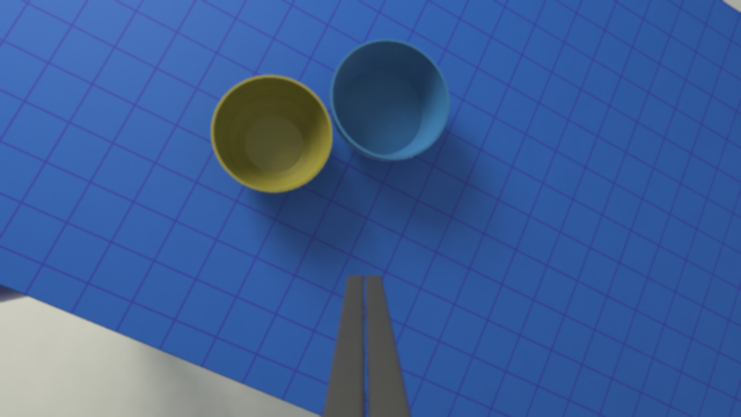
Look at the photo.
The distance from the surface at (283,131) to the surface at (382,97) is 5.1 inches.
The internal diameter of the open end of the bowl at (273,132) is 4.7 inches.
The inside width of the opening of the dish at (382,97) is 5.2 inches.
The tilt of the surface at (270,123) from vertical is 89 deg.
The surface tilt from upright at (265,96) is 30 deg.
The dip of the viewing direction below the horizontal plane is 78 deg.
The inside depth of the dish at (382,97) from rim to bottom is 2.1 inches.
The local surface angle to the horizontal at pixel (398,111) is 0 deg.
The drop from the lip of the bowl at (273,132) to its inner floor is 2.2 inches.
